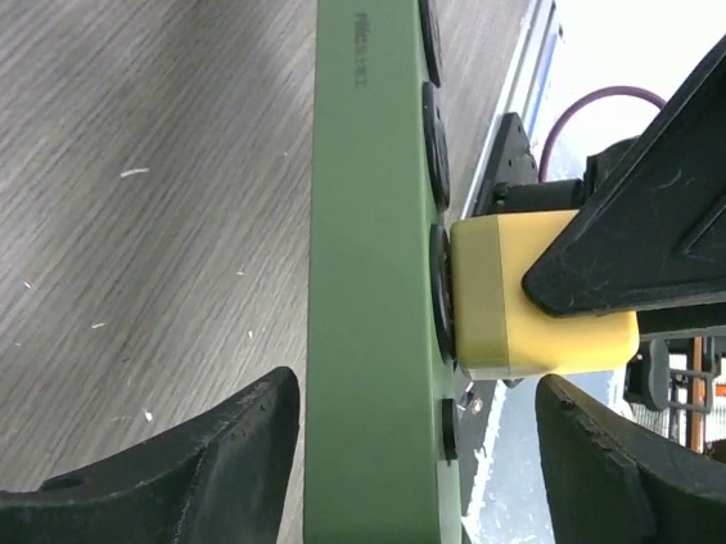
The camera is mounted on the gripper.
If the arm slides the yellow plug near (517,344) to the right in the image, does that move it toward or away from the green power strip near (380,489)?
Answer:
away from
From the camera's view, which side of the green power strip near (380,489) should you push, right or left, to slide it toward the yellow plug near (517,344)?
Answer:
left
